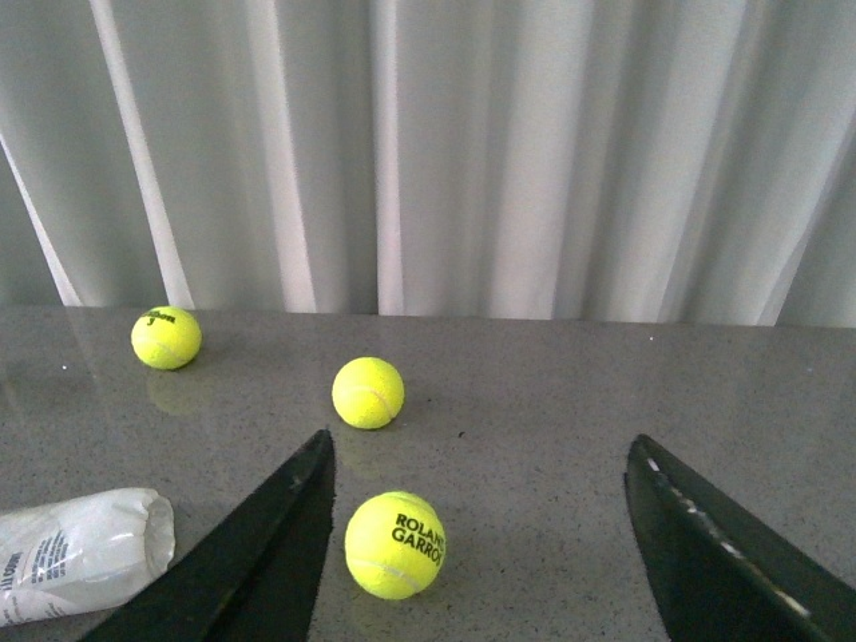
Input: Work out where to send the fingers, relative to themselves, to reach the ball located at x=393, y=535.
Output: 3.0 centimeters left, 20.9 centimeters down and 14.7 centimeters forward.
